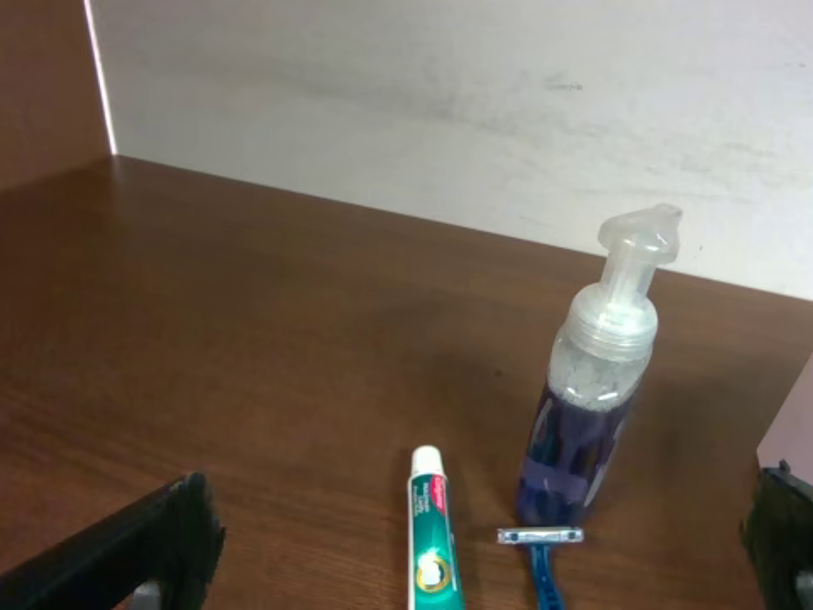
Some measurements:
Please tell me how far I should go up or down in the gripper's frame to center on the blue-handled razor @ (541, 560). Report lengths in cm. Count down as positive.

16.8

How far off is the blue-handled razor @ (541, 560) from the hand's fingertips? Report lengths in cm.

21.0

